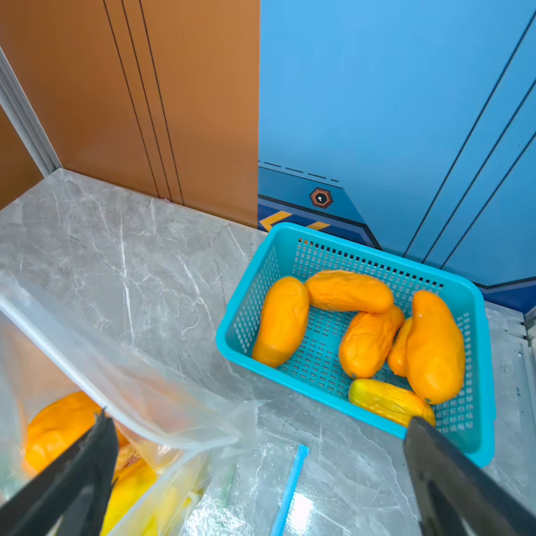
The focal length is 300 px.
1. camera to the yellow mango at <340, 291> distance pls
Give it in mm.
Looks like 499 millimeters.
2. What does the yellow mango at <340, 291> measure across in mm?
Maybe 62 millimeters.
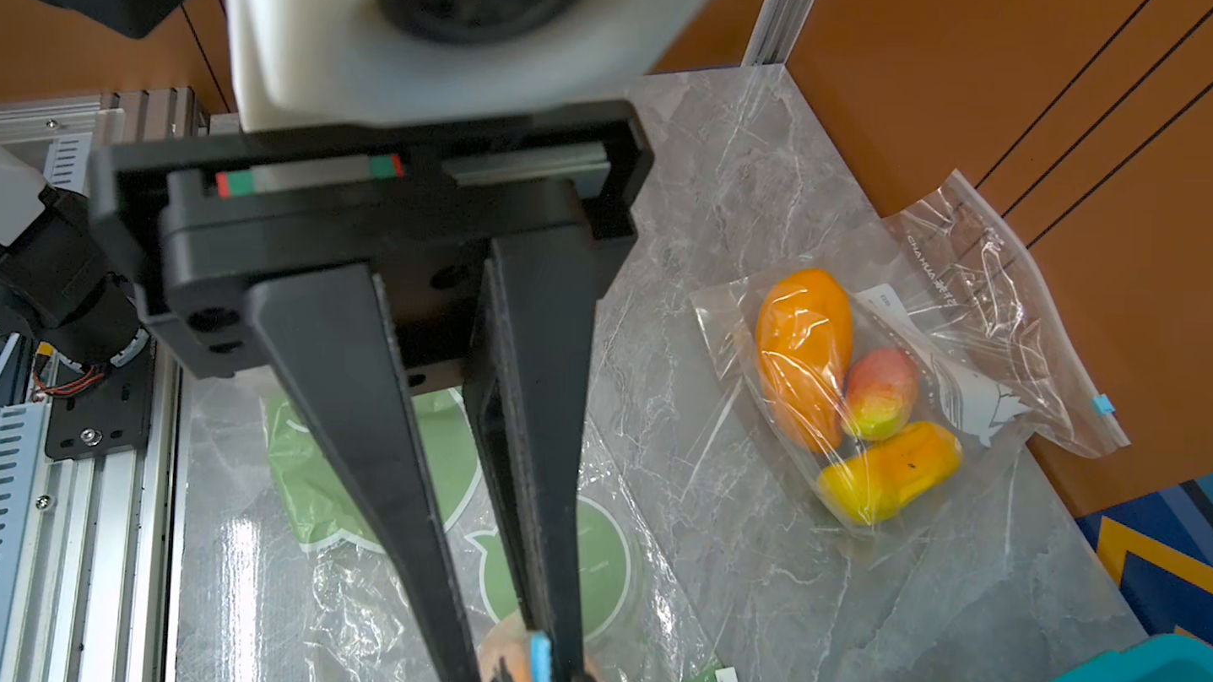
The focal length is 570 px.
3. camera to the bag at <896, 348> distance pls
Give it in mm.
Looks like 476 millimeters.
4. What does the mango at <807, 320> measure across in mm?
Maybe 71 millimeters.
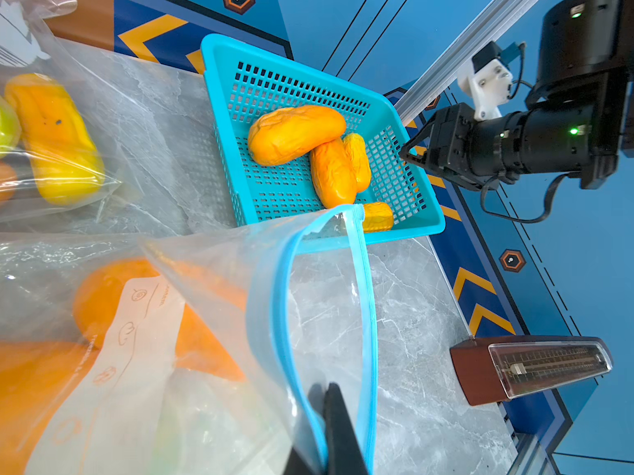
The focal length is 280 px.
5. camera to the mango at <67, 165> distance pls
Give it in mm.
Looks like 237 millimeters.
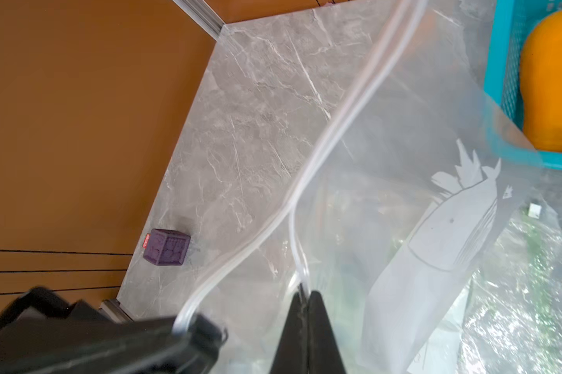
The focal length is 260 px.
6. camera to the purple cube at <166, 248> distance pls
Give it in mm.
Looks like 502 millimeters.
